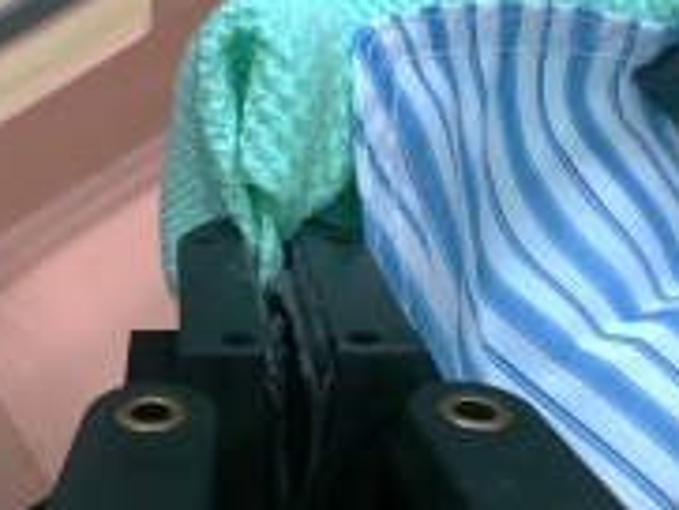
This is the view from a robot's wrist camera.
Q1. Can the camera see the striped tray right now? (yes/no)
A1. No.

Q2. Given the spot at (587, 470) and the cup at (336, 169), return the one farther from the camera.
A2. I can't tell, because I don't see any cup.

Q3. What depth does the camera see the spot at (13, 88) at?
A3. The spot at (13, 88) sits about 0.278 metres away.

